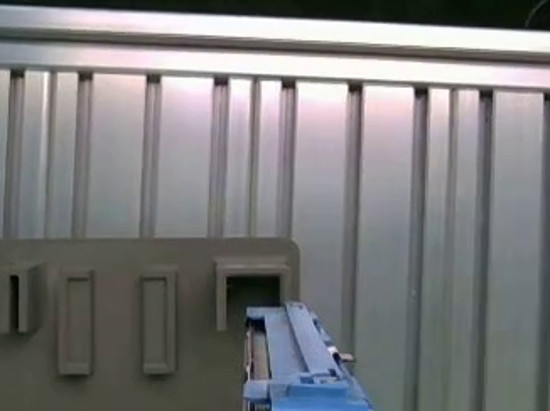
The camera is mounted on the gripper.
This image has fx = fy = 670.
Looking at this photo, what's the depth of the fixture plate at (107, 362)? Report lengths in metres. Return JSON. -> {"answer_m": 0.377}
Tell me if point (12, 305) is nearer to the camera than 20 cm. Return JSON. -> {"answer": false}
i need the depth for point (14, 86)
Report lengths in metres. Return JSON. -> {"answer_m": 0.387}
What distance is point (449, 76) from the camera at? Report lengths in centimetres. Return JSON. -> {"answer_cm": 40.0}
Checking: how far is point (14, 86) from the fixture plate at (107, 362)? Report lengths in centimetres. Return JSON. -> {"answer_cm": 17.0}
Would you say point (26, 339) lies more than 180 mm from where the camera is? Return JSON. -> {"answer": true}
